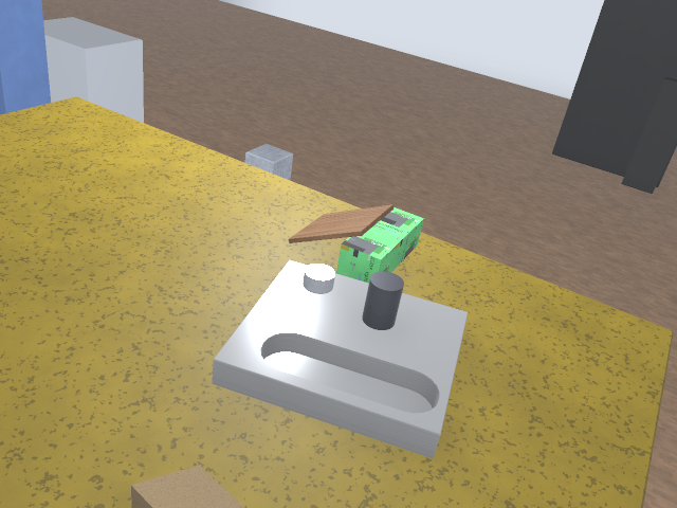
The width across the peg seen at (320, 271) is 3.0 cm.
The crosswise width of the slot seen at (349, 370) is 5.1 cm.
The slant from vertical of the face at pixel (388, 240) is 90 degrees.
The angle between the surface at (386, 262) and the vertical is 1 degree.
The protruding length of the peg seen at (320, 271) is 1.5 cm.
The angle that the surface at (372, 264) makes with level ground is 89 degrees.
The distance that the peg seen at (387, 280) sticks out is 4.4 cm.
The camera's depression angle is 31 degrees.
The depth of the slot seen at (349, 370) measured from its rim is 2.2 cm.
